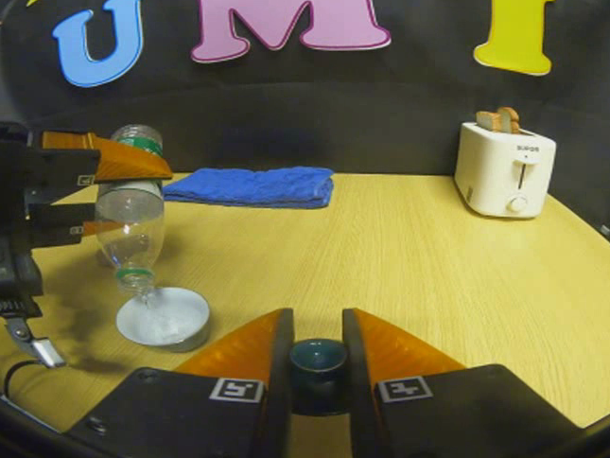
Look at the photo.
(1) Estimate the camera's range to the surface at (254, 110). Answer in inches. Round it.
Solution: 22
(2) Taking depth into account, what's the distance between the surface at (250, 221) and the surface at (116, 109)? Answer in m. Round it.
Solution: 0.50
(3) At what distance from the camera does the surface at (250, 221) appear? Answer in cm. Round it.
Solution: 49
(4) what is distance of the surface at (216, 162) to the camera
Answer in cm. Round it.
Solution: 67
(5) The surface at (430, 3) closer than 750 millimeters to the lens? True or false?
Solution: True.
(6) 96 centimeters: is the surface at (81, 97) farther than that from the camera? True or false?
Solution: False.
